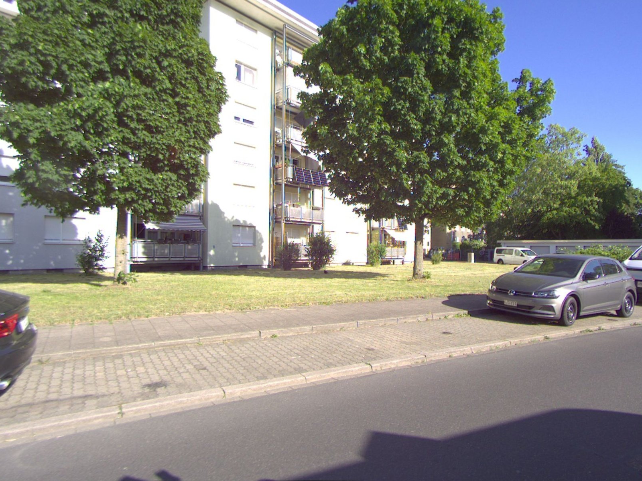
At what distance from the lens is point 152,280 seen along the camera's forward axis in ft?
46.1

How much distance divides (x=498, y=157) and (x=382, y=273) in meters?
7.90

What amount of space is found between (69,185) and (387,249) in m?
31.0

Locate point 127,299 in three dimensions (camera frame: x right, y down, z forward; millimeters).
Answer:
(-4561, 1345, 9266)

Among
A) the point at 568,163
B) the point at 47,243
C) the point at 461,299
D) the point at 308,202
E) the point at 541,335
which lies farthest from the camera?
the point at 568,163

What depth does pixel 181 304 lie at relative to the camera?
8460mm

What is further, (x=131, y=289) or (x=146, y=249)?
(x=146, y=249)

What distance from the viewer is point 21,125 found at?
29.8 ft

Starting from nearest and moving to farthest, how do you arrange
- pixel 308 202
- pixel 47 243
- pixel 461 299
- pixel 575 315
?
pixel 575 315 → pixel 461 299 → pixel 47 243 → pixel 308 202

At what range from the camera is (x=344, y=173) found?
1591 centimetres

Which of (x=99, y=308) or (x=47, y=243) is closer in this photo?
(x=99, y=308)

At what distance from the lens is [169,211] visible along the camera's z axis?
469 inches

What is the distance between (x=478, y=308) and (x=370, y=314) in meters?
2.96

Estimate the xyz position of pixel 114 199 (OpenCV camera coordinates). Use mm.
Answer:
(-5302, -1021, 10074)

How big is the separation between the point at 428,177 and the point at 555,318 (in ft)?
18.9

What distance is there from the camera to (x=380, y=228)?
40.1 m

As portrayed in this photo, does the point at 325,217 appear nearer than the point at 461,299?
No

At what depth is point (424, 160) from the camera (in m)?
12.6

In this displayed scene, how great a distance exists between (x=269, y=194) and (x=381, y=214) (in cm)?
1503

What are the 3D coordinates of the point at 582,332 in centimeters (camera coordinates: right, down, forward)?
(507, 170, 770)

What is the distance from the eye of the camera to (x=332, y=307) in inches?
353

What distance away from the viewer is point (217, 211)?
1036 inches

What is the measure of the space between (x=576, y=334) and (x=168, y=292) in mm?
9524
